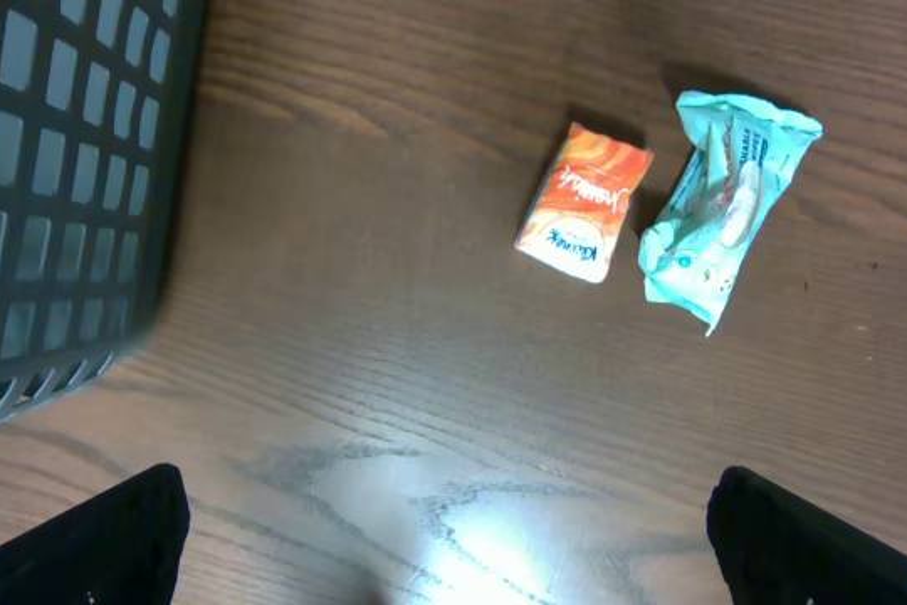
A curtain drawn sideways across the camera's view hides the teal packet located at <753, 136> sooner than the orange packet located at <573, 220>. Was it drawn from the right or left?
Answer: right
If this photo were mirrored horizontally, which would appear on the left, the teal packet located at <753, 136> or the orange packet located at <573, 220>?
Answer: the teal packet
